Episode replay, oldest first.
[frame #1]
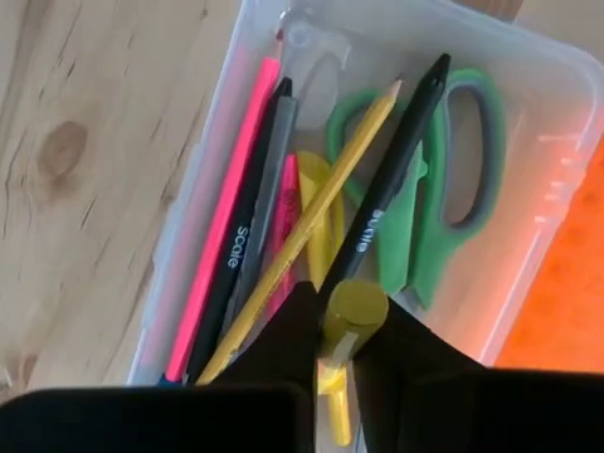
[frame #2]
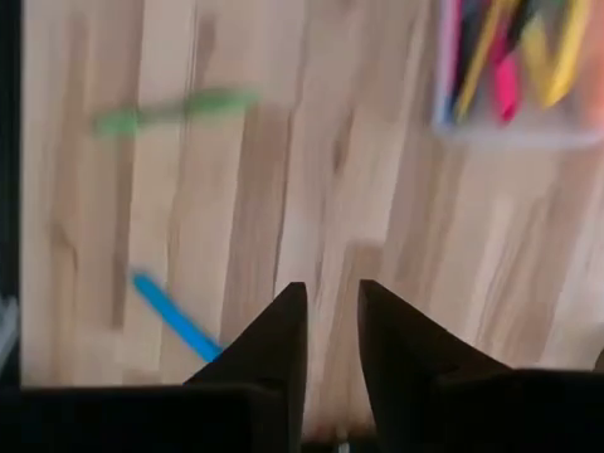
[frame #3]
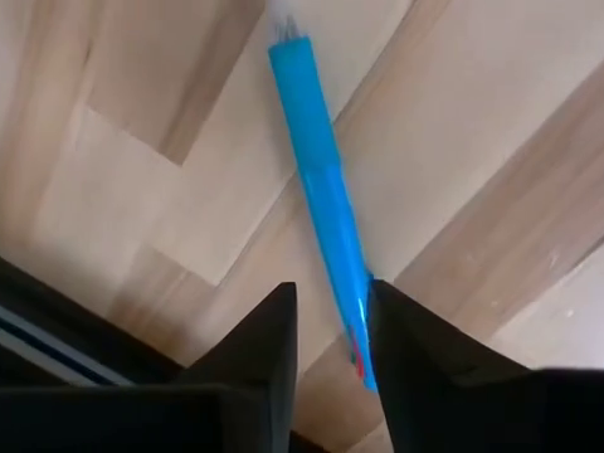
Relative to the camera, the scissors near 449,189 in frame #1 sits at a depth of 173 millimeters.
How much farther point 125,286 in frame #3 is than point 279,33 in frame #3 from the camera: 50 millimeters.
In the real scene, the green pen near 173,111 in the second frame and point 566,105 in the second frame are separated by 316 millimeters, point to point.
